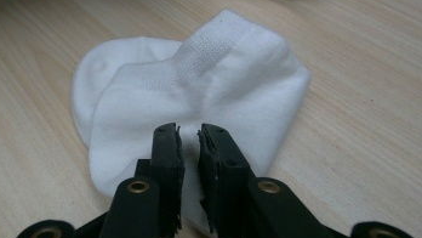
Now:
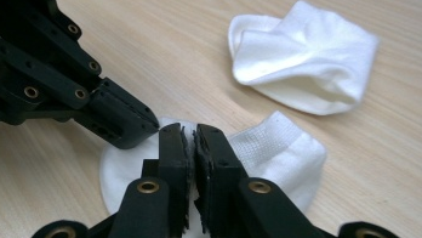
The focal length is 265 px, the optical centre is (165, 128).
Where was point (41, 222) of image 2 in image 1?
[0, 129]
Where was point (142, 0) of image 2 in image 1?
out of view
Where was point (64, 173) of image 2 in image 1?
[25, 81]
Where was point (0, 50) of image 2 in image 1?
out of view
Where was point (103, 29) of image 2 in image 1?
out of view
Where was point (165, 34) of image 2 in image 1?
out of view
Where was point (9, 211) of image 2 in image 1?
out of view
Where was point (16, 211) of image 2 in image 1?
out of view
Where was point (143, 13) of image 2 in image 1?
out of view
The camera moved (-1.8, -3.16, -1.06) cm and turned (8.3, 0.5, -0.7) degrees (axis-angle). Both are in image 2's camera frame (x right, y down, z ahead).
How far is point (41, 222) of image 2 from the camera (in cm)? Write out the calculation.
In image 1: (0, 129)
Lens distortion: small
Without the rotation = (0, 129) rotated by (-8.3, -0.5, 0.7) degrees = (-5, 166)
Parallax in y = 166 - 222 = -56 px
Pixels from centre = 166 - 128 = 38 px
Depth = (focal length × move down - pixels from centre × move ahead) / parallax = (265 × (-3.16) - 38 × (-1.06)) / (-56) = (-837.4 - (-40.28)) / (-56) = -797.12 / (-56) = 14.2 cm
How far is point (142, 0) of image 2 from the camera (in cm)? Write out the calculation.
In image 1: out of view, so can't triangulate
Depth ≈ 24.3 cm
